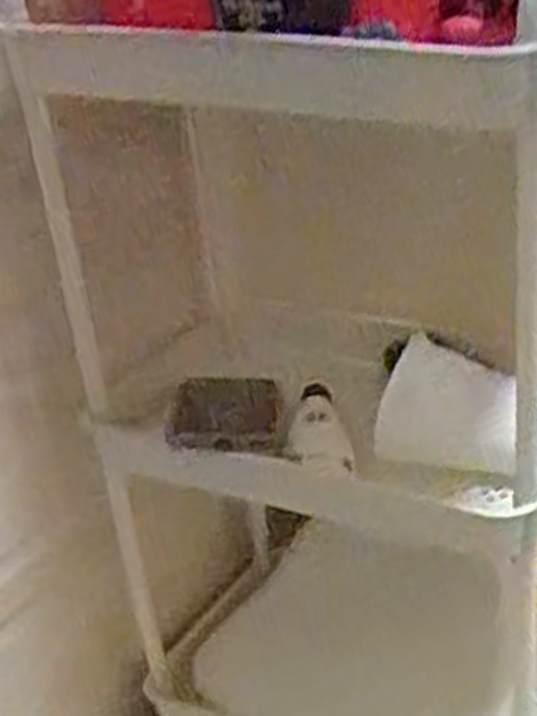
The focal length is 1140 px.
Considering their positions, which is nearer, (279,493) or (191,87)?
(191,87)

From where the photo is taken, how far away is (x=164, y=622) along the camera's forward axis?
3.338 ft

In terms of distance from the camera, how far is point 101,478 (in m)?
0.907

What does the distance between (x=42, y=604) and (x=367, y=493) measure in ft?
0.999

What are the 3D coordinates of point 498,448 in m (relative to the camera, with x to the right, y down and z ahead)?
(0.162, 0.064, 0.796)

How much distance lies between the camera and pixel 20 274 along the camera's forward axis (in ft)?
2.771

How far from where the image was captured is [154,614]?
3.323 ft

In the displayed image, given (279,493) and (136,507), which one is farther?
(136,507)

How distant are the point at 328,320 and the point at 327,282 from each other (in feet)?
0.116

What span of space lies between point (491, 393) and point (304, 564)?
32.1 cm

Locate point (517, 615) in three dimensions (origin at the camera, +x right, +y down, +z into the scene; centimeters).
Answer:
(17.1, 17.6, 75.9)

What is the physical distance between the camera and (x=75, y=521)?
3.032 ft

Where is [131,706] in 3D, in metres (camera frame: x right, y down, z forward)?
(-0.121, 0.307, 0.994)

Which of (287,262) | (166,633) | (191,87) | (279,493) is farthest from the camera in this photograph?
(166,633)

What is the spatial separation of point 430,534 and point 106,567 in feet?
1.095

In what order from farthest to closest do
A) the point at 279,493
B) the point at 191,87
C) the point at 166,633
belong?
the point at 166,633, the point at 279,493, the point at 191,87

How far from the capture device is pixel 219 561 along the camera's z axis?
101.6 centimetres

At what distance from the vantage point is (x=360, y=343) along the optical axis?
956 millimetres

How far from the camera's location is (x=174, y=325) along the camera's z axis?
93.9 cm

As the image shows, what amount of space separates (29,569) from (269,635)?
0.746ft

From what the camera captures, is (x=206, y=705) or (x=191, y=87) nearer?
(x=191, y=87)

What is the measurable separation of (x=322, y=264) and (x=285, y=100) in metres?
0.240

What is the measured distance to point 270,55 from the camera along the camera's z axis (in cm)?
64.9
